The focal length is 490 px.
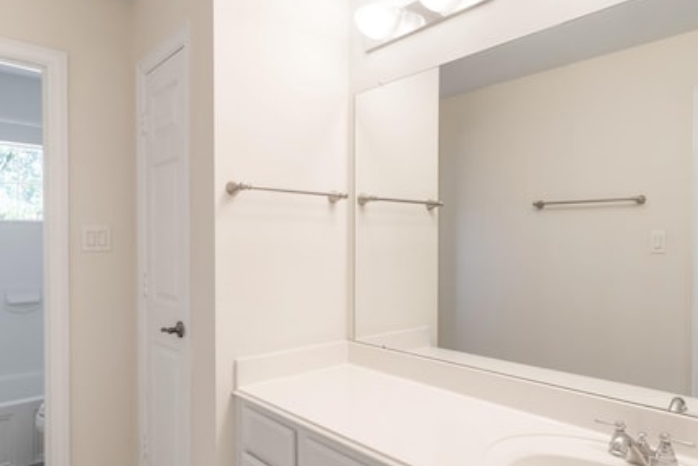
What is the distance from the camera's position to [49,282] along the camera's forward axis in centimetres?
213

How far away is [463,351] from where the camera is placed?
5.58 feet

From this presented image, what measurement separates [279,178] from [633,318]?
1261mm

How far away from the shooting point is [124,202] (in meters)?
2.35

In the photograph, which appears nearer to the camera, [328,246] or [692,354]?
[692,354]

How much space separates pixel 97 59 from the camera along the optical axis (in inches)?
91.7

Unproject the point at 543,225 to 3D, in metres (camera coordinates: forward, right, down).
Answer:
(1.56, 0.62, -0.02)

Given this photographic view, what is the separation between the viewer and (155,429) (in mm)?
2128

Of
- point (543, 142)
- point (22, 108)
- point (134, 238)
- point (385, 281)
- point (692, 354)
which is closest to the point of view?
point (692, 354)

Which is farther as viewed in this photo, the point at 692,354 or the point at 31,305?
the point at 31,305

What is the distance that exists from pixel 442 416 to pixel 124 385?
1.63 m

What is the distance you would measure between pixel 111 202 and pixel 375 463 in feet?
5.86

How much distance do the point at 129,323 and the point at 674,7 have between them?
2.36 meters

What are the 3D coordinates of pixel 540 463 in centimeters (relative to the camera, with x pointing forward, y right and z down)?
(116, 47, 57)

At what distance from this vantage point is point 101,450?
7.28 feet

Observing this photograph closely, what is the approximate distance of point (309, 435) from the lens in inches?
53.8

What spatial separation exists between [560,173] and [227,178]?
109cm

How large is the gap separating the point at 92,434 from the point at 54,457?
165mm

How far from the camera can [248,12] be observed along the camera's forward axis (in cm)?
184

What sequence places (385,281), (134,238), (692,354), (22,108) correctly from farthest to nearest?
(22,108), (134,238), (385,281), (692,354)

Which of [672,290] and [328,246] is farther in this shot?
[328,246]

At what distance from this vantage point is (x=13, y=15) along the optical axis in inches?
84.2

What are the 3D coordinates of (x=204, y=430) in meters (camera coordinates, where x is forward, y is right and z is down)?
(1.73, -0.52, 0.72)
